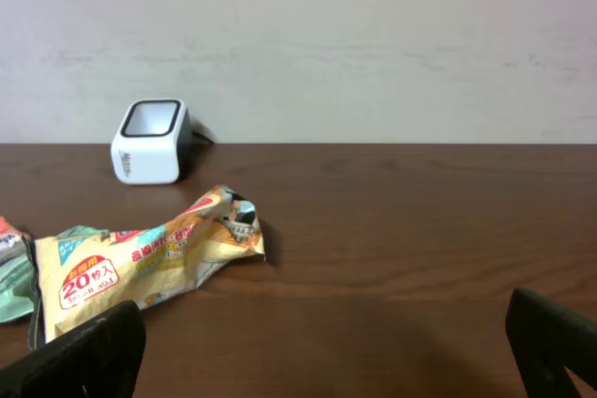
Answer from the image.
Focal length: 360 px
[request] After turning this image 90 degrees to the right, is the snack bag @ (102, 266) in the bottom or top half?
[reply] top
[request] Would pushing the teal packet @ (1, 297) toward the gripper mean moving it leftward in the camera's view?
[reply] no
